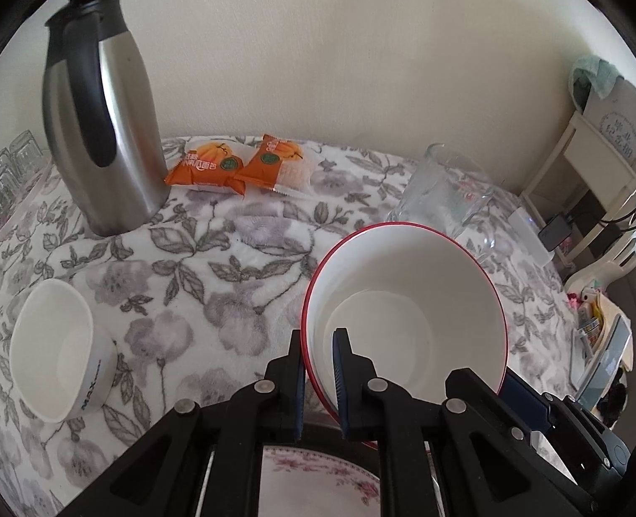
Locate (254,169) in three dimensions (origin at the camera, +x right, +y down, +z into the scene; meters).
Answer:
(-0.070, -0.100, 0.270)

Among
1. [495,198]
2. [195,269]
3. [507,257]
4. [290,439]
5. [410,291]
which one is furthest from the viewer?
[495,198]

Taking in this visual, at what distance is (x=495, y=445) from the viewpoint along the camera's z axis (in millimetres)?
43

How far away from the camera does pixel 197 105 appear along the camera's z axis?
331mm

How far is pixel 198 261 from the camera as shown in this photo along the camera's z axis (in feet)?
0.745

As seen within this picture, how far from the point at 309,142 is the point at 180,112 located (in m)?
0.228

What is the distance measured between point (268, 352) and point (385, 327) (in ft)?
0.321

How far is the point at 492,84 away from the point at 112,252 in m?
0.623

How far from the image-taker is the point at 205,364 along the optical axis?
0.594ft

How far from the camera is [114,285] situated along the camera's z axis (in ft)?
0.639

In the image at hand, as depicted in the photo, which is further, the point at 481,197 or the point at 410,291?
the point at 481,197

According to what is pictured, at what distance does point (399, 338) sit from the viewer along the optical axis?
157 mm

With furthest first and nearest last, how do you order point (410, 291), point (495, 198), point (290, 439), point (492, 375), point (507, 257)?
point (495, 198), point (507, 257), point (410, 291), point (492, 375), point (290, 439)

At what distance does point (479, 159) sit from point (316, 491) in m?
0.602

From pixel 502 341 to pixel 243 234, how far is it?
0.236 metres

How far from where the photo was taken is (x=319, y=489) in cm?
12.1

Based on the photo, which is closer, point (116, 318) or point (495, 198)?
point (116, 318)

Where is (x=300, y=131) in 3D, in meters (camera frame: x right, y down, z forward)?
(-0.030, -0.216, 0.400)

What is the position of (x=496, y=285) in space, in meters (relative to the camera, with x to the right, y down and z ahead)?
(0.239, 0.033, 0.284)

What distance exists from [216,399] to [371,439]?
5.94 inches

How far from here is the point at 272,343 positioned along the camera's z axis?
0.203 meters

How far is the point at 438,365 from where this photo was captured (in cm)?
14.1
